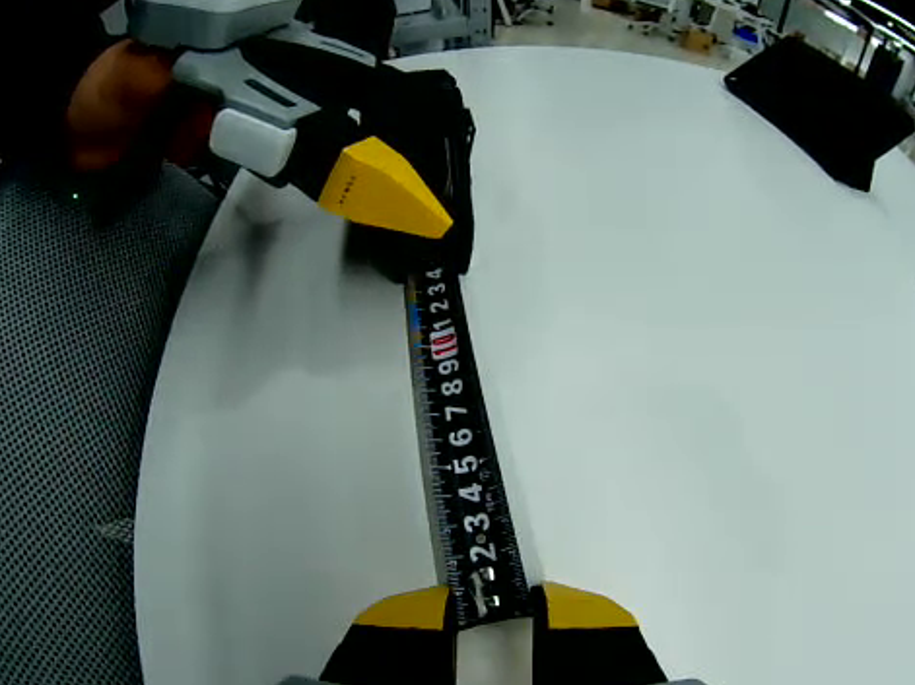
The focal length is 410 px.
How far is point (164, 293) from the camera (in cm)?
20.2
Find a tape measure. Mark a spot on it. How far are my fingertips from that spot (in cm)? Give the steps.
Where the fingertips would meet: pixel (507, 569), depth ≈ 12.5 cm
Tape measure: pixel (467, 505), depth ≈ 11.7 cm
Ahead = object depth − fingertip depth = 11.7 − 12.5 = -0.8 cm
Right of the fingertips ≈ -1.2 cm
Down from the fingertips ≈ -2.5 cm
Straight-line distance = √(ahead² + right² + down²) = √((-0.8)² + (-1.2)² + (-2.5)²) = 2.9 cm
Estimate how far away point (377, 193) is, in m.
0.14
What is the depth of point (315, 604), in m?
0.12
